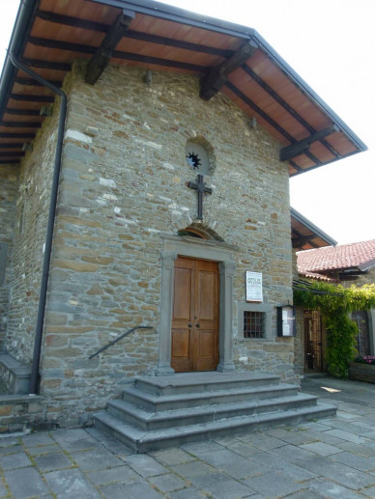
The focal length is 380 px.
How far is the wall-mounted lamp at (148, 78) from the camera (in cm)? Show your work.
Opposite edges: (148, 70), (148, 86)
Real span ~ 27.4 cm
Span in the image = 86 - 70 = 16 px
Distance from the camera = focal length * real span / span in the image = 380 * 27.4 / 16 = 650.8 cm
